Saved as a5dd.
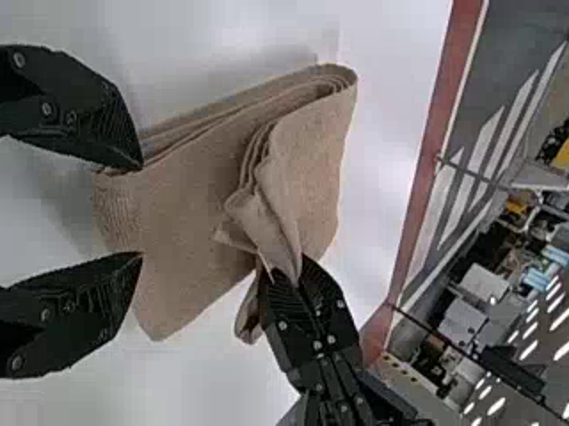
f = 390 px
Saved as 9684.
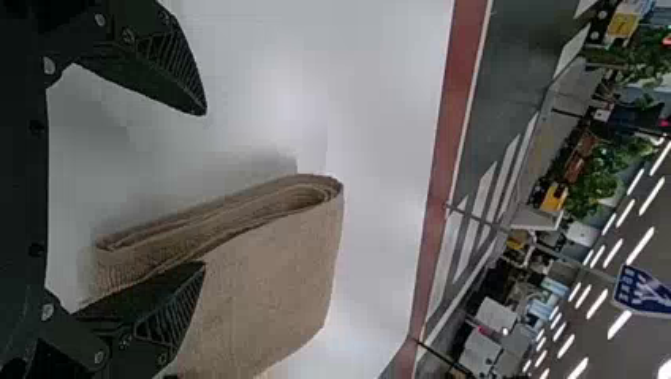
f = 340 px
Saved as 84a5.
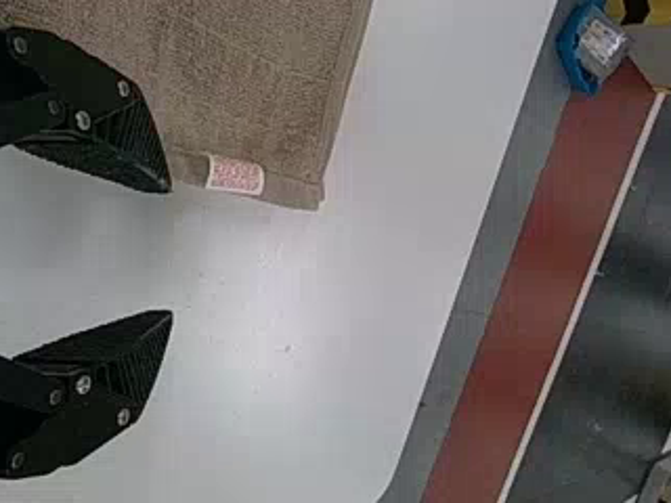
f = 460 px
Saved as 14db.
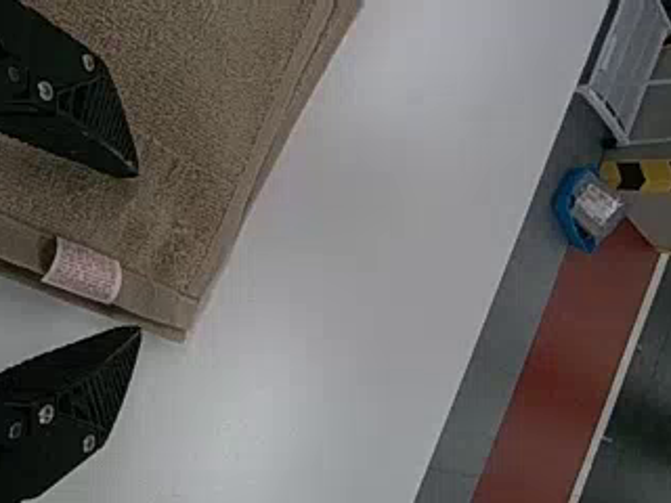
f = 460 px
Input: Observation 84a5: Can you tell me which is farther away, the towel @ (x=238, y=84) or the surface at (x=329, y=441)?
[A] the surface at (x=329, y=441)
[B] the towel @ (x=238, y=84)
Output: [A]
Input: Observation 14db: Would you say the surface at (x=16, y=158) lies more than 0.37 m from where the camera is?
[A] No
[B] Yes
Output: [A]
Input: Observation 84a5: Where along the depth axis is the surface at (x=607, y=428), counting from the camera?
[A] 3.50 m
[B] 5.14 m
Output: [A]
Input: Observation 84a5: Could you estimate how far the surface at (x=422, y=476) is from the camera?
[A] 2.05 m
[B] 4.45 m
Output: [A]
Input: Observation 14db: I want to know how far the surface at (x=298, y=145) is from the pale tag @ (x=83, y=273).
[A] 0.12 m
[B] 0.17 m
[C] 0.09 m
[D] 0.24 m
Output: [A]
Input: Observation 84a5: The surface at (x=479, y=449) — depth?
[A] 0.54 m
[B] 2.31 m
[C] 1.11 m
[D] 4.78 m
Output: [B]
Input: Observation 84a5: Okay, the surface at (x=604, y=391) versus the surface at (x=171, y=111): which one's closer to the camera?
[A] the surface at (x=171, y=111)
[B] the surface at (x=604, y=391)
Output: [A]
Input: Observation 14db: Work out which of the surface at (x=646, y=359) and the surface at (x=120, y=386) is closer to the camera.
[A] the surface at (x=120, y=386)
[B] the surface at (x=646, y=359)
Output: [A]
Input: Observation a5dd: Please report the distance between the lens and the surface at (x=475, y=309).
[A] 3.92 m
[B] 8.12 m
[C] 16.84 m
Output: [B]
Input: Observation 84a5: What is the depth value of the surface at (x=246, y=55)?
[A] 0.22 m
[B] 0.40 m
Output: [A]
